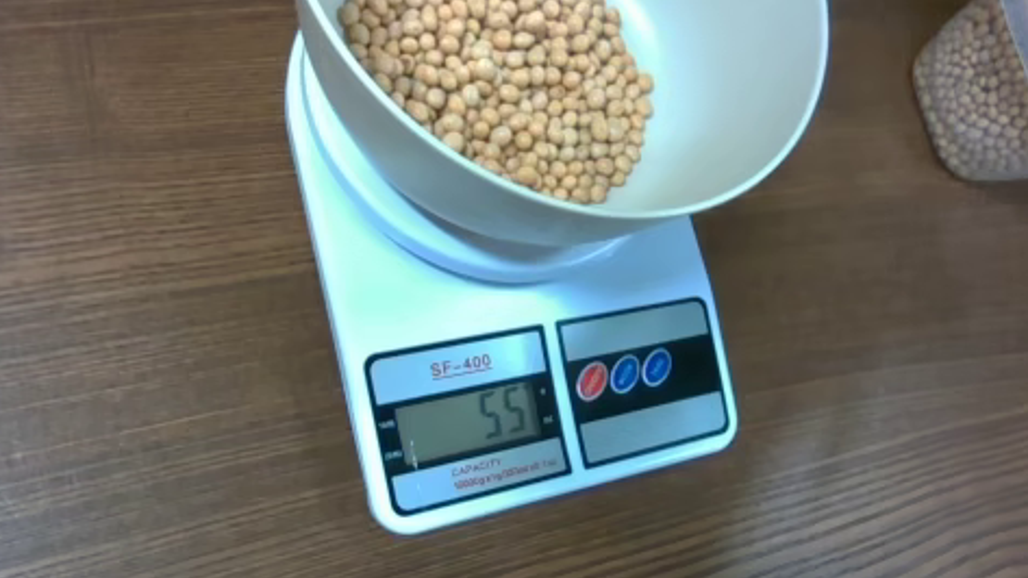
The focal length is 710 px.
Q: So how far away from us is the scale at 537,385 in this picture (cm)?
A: The depth is 25.6 cm.
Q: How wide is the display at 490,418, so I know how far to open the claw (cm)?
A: Looks like 1.9 cm.
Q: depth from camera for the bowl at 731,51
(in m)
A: 0.244 m from the camera.
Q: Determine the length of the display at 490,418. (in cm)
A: I make the display at 490,418 about 5.1 cm.
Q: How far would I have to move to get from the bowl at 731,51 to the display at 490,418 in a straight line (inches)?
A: Estimated: 6.0 in.
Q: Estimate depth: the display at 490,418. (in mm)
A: Looks like 249 mm.
